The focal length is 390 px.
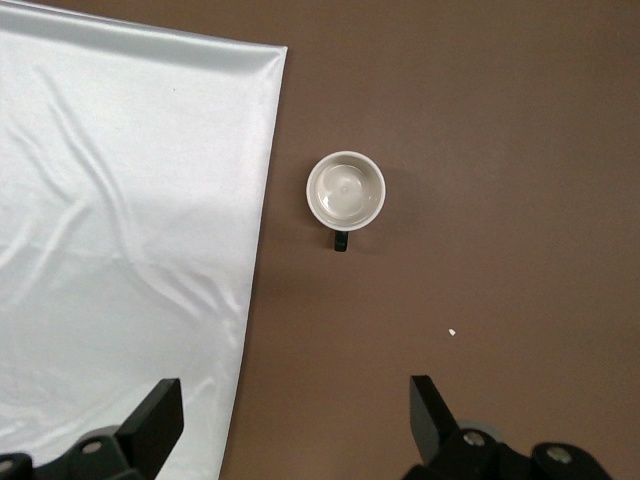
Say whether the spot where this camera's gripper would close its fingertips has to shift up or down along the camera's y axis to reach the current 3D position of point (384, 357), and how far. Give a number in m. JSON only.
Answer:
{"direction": "down", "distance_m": 0.114}

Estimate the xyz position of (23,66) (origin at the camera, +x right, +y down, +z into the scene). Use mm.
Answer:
(-423, -248, 543)

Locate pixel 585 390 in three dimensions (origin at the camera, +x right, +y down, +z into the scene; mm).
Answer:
(394, 223, 574)

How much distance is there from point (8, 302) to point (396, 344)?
1.958ft

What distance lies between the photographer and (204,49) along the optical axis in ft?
1.735

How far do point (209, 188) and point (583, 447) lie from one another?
0.685 m

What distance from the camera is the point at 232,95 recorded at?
1.762 ft

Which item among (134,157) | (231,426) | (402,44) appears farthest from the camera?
(231,426)

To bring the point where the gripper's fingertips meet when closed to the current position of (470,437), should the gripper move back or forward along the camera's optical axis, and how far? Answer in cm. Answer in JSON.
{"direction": "back", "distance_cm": 6.0}

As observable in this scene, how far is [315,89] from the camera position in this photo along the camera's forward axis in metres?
0.533

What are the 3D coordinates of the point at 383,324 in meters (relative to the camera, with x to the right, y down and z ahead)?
(0.090, 0.123, 0.574)

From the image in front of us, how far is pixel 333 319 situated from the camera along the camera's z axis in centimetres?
57.6

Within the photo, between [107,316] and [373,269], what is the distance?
41.1 cm

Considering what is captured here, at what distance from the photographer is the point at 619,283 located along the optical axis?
550 mm

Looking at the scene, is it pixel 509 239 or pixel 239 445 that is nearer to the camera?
pixel 509 239

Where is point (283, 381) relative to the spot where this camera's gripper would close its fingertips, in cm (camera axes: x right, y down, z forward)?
(-4.9, 15.5, 42.9)

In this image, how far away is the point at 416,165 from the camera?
541 mm

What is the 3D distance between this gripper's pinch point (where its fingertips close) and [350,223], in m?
0.367

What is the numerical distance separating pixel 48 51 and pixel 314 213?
445 mm

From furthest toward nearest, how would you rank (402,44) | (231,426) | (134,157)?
(231,426) → (134,157) → (402,44)

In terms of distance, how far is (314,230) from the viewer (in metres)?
0.560

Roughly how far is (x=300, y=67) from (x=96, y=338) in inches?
19.99

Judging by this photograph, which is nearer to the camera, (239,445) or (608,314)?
(608,314)

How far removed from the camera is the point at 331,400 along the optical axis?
0.594m

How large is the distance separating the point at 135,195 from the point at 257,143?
0.641ft

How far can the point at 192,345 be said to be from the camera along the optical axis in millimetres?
589
